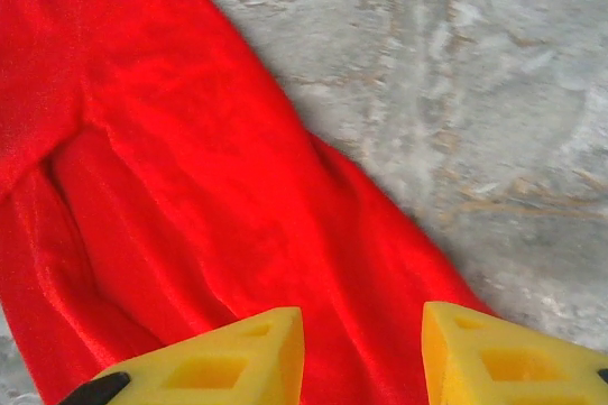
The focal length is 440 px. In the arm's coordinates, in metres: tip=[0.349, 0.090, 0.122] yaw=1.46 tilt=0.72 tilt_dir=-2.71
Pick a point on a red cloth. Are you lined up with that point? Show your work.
Red cloth: pixel (173, 206)
Spot straight below the gripper: (461, 277)
Error right in the picture ≈ -0.158 m
Error up in the picture ≈ 0.036 m
Picture right, in the arm's axes = (cos(yaw), sin(yaw)) = (cos(1.46), sin(1.46)) = (0.111, 0.994)
Picture up, in the arm's axes = (-sin(yaw), cos(yaw)) = (-0.994, 0.111)
Move = error right × picture right + error up × picture up = -0.158 × (0.111, 0.994) + 0.036 × (-0.994, 0.111) = (-0.053, -0.153) m
New position = tip + move = (0.349, 0.090) + (-0.053, -0.153) = (0.296, -0.063) m
Length of the move = √((-0.053)² + (-0.153)²) = 0.162 m
Lined up (within 0.02 m)? 0.162 ≥ 0.02, so no
